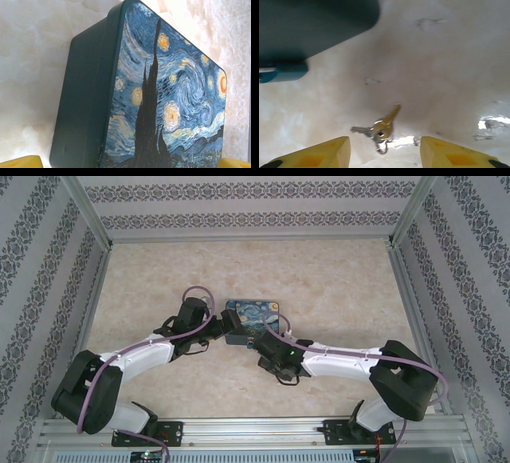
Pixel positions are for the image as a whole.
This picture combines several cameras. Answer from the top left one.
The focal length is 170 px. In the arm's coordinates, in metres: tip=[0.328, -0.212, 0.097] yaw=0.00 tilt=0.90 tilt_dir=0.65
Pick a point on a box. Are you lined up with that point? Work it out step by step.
Box: pixel (166, 105)
Where the gripper would land if lowered vertically: (118, 162)
Gap right in the picture ≈ 0.044 m
Gap up in the picture ≈ 0.033 m
Picture right, in the arm's axes = (cos(yaw), sin(yaw)) = (cos(0.00), sin(0.00)) = (1.000, 0.000)
Picture up, in the arm's axes = (-sin(yaw), cos(yaw)) = (0.000, 1.000)
Move = gap right · picture right + gap up · picture up = 0.044 · (1.000, 0.000) + 0.033 · (0.000, 1.000) = (0.044, 0.033) m
New position = tip + move = (0.328, -0.212) + (0.044, 0.033) = (0.372, -0.179) m
Distance to move = √(0.044² + 0.033²) = 0.055 m
Lined up (within 0.02 m)? 0.055 ≥ 0.02, so no
